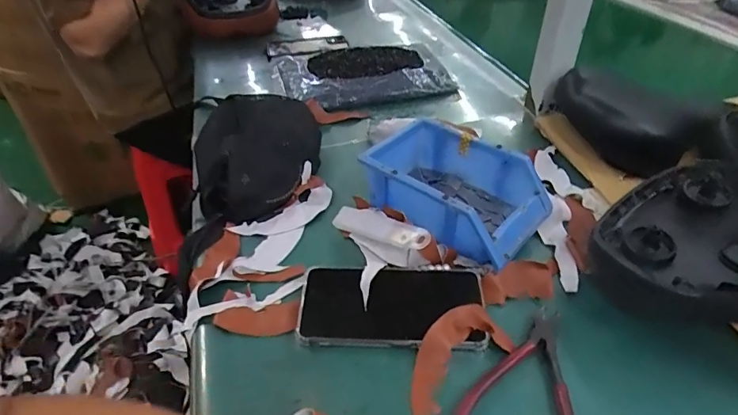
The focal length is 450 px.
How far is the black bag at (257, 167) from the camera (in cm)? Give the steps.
Opposite edges: (249, 94), (249, 223)
Physical span across the view ≈ 17.0 cm
Span in the image = 223 - 94 = 129 px
Distance = focal length * physical span / span in the image = 450 * 17.0 / 129 = 59.3 cm
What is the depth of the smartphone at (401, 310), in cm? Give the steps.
Opposite edges: (301, 303), (483, 303)
Physical span across the view ≈ 16.5 cm
Span in the image = 483 - 301 = 182 px
Distance = focal length * physical span / span in the image = 450 * 16.5 / 182 = 40.8 cm
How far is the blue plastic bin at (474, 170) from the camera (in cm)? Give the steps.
Opposite edges: (370, 147), (529, 238)
Physical span across the view ≈ 19.7 cm
Span in the image = sqrt((529 - 370)^2 + (238 - 147)^2) = 183 px
Distance = focal length * physical span / span in the image = 450 * 19.7 / 183 = 48.4 cm
